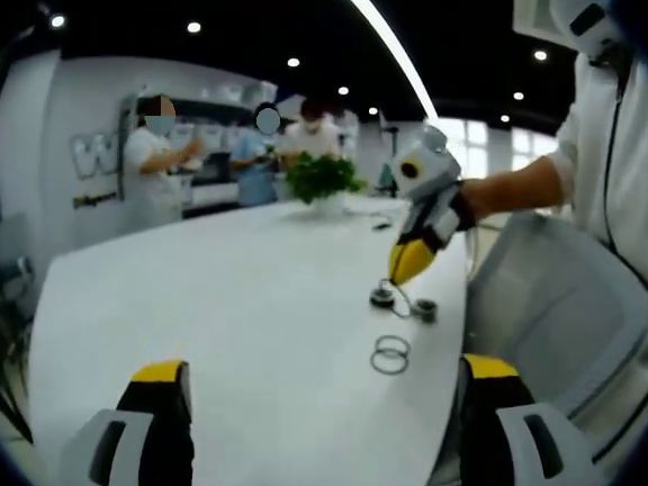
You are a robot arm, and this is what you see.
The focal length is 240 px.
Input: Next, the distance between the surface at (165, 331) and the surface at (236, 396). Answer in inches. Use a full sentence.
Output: The surface at (165, 331) and the surface at (236, 396) sit about 6.5 inches from each other.
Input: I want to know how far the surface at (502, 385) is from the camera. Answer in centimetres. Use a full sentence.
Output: The z-distance from the camera to the surface at (502, 385) is 6.3 centimetres.
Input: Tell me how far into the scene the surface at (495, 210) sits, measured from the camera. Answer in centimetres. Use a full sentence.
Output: The depth of the surface at (495, 210) is 27.0 centimetres.
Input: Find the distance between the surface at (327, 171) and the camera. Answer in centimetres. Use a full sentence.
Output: The range from the camera to the surface at (327, 171) is 99.4 centimetres.
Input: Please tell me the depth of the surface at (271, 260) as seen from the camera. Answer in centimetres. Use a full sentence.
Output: In camera coordinates, the surface at (271, 260) has a depth of 56.5 centimetres.
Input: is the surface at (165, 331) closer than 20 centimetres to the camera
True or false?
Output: False.
